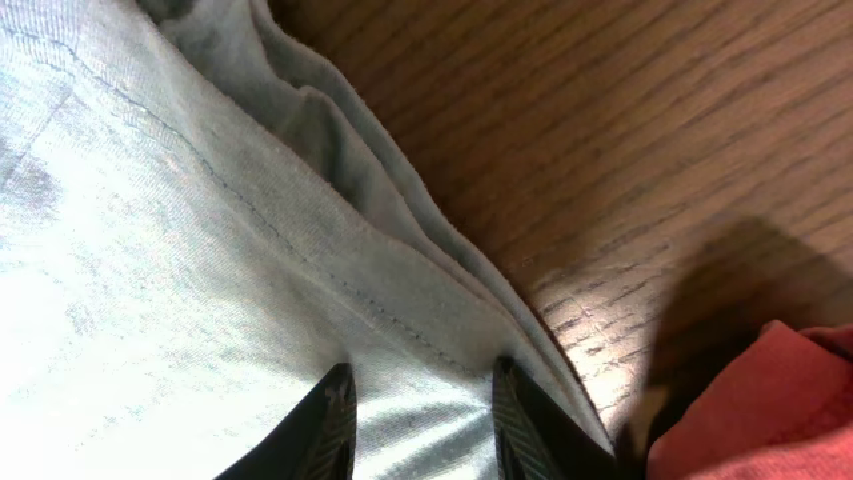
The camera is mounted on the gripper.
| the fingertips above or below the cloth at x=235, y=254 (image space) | Below |
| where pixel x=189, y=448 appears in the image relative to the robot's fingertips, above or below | Below |
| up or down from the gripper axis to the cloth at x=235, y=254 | Up |
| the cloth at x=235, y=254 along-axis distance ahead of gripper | 0.8 cm |
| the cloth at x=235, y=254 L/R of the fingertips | Left |
